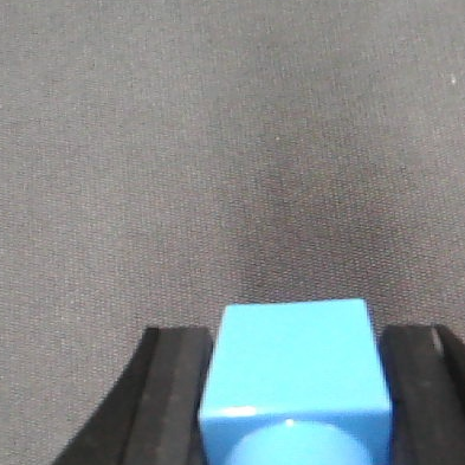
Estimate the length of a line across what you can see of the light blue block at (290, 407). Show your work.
Real span ≈ 2.6 cm
Endpoints: (201, 407), (389, 407)
Span in pixels = 389 − 201 = 188 px
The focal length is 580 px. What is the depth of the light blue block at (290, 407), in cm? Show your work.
Distance from the camera = focal length × real span ÷ span in pixels = 580 × 2.6 ÷ 188 = 8.0 cm
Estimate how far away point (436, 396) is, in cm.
8.7
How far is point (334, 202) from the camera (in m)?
0.285
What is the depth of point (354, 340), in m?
0.095
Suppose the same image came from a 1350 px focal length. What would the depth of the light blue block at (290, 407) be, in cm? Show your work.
Distance from the camera = focal length × real span ÷ span in pixels = 1350 × 2.6 ÷ 188 = 18.7 cm
